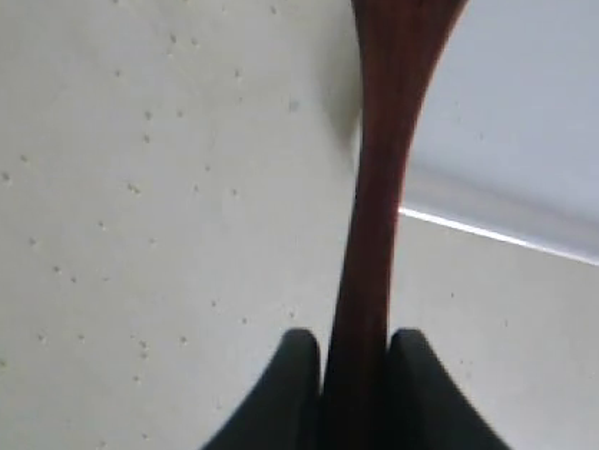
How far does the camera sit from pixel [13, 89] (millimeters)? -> 223 mm
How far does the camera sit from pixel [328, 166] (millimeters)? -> 285 mm
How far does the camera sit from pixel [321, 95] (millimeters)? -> 268 mm
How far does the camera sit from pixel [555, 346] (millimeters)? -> 413 mm
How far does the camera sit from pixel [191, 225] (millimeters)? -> 271 mm
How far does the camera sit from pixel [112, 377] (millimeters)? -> 289 mm
